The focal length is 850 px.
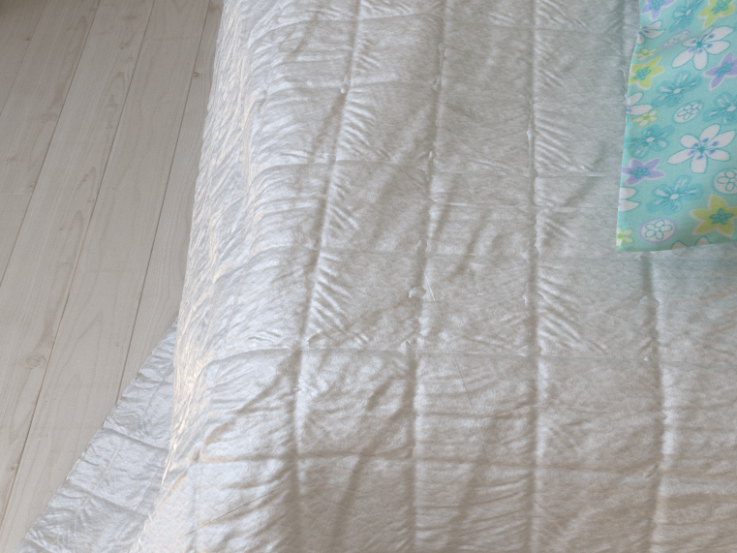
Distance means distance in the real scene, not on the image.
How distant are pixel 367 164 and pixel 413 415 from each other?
0.68ft

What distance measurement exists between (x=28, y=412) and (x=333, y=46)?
0.72 m

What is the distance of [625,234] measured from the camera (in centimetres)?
57

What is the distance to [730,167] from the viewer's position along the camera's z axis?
55 cm

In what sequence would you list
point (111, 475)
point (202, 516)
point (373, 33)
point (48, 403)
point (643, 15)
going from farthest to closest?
point (48, 403) > point (111, 475) > point (373, 33) > point (643, 15) > point (202, 516)

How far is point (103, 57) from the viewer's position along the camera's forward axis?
155 centimetres

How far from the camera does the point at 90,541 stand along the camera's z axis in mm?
1046

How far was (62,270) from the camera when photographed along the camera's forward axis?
1299 mm

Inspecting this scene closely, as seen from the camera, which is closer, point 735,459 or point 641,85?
point 735,459

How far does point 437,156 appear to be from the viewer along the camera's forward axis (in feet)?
2.26

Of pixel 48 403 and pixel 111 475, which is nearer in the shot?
pixel 111 475

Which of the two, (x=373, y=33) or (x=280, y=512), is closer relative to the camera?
(x=280, y=512)

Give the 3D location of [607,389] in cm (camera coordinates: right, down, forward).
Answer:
(16, 7, 57)

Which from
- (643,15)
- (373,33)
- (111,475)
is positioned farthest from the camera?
(111,475)

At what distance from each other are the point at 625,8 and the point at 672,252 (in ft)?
0.88

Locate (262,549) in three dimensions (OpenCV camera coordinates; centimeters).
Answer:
(-7, 18, 60)

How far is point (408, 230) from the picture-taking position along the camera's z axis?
65cm

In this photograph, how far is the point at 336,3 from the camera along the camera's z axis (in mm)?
773

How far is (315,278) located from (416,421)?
0.43 ft

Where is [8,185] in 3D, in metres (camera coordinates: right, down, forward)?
(-0.59, -0.15, 1.40)

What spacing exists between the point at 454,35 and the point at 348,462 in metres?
0.38

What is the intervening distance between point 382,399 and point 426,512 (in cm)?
9

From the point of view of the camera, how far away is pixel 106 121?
1461 mm
